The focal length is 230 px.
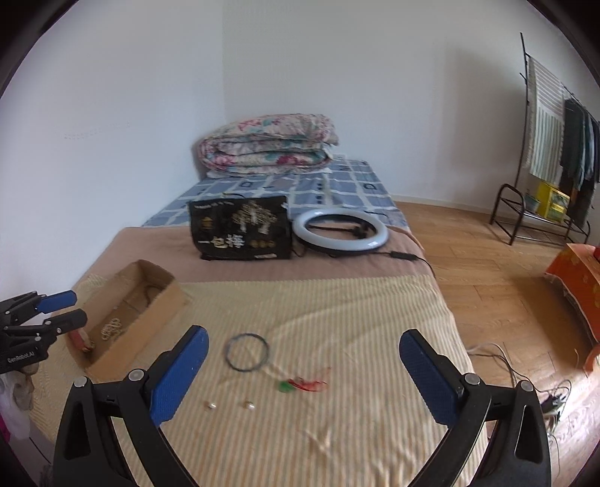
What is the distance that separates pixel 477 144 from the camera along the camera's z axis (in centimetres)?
125.6

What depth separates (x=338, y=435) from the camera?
0.732 feet

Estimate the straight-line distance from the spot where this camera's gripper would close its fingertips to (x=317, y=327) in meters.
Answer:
0.249

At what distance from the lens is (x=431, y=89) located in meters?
1.109

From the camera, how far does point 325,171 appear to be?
1.192m

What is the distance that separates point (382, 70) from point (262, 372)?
5.774ft

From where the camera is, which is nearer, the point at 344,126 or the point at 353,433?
the point at 353,433

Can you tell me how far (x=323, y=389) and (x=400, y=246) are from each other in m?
0.419

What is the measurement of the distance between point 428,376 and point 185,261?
57.6 cm

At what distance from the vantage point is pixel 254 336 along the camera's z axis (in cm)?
35.3

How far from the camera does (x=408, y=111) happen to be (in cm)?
124.8

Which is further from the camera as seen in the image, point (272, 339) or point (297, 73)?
point (297, 73)

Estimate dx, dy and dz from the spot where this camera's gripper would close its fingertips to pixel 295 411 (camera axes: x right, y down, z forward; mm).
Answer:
(-10, 161, 125)

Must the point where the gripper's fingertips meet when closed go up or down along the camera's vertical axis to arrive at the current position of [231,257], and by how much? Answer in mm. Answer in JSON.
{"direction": "up", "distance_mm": 42}

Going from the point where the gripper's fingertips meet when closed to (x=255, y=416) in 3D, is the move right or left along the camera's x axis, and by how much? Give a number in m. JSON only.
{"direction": "left", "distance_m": 0.062}

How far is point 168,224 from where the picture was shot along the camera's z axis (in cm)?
74.8

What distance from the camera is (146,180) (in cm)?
76.8

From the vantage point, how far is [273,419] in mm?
245

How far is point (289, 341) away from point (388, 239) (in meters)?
0.387

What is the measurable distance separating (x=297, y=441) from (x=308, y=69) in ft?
5.831

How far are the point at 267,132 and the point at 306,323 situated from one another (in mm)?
996

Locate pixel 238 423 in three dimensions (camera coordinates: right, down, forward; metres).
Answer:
(-0.083, 0.212, 0.236)

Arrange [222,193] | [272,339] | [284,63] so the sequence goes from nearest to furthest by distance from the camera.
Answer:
[272,339] < [222,193] < [284,63]

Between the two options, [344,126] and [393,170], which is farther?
[393,170]

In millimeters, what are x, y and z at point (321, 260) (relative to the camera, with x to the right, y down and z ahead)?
(45, 1, 522)

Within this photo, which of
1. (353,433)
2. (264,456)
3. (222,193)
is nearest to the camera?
(264,456)

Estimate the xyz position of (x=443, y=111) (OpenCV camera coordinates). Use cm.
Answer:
(103.1, -108.7, 118.9)
